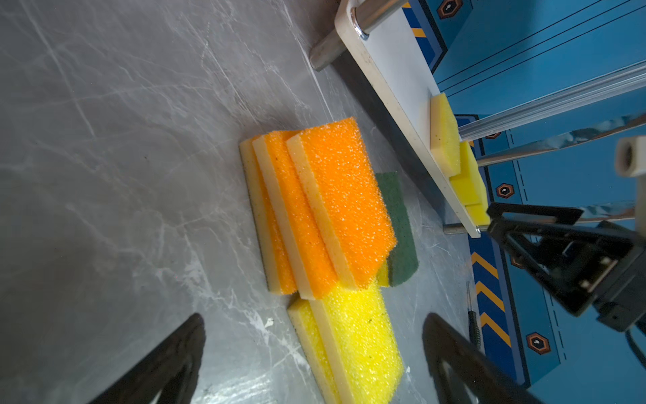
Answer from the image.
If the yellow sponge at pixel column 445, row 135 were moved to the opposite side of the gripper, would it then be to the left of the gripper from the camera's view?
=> yes
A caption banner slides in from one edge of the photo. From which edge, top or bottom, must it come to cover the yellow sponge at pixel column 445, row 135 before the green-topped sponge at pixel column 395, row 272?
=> top
